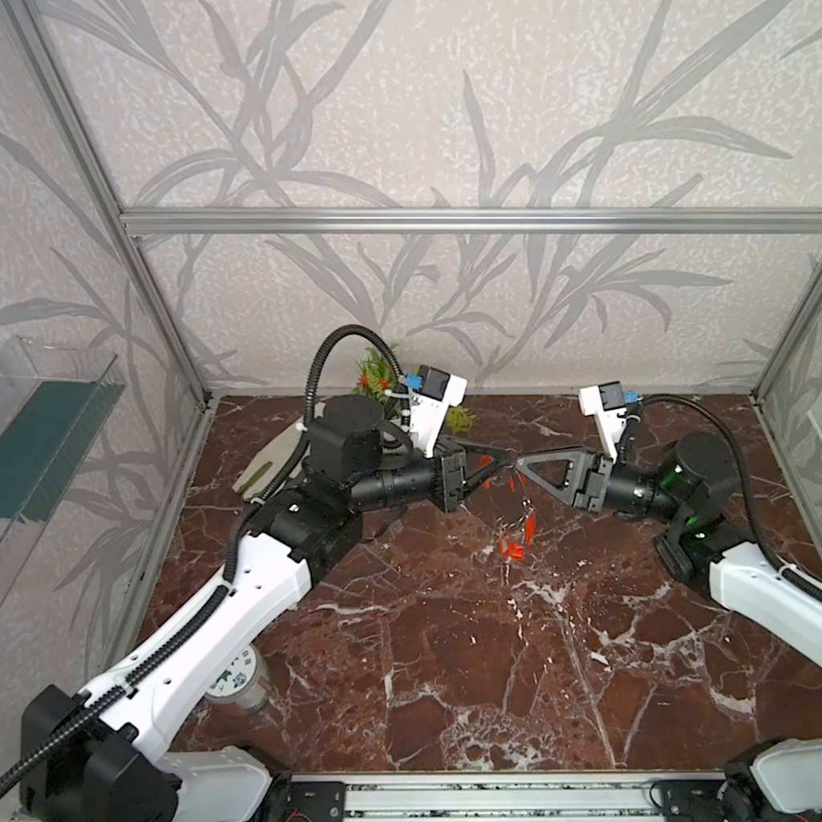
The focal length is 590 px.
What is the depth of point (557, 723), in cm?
82.8
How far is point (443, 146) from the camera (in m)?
0.90
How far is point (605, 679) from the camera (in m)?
0.87
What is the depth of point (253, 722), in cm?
82.9
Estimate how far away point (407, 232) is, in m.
1.01
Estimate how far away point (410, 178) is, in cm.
94.4
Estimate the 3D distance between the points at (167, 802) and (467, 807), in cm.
44.4
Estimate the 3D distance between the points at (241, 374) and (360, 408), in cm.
78.8
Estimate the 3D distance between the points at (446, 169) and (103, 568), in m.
0.84
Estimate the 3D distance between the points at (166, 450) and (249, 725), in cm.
58.4
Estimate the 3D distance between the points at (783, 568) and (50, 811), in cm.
63.0
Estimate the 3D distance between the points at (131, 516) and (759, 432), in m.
1.20
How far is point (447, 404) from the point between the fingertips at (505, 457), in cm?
10.5
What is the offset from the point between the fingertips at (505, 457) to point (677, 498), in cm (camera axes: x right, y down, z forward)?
17.9, 4.3, -4.7
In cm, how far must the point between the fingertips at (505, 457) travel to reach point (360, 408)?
19.5
